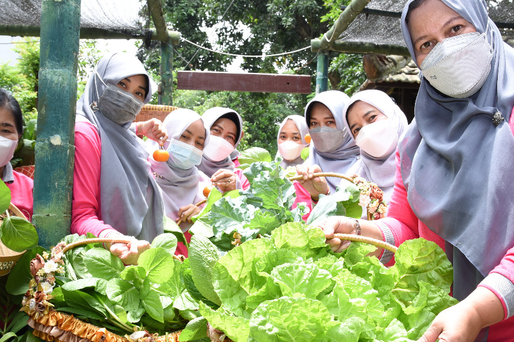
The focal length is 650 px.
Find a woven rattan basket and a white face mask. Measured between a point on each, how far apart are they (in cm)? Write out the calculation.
Woven rattan basket: at (86, 334), depth ~ 132.9 cm
White face mask: at (459, 64), depth ~ 127.0 cm
Difference across the image ~ 91.6 cm
Depth difference = 132.9 - 127.0 = 5.9 cm
Straight-line distance = sqrt(difference across the image**2 + depth difference**2) = sqrt(91.6**2 + 5.9**2) = 91.8 cm
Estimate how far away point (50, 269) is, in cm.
140.0
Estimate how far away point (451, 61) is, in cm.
127.0
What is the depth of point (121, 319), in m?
1.405
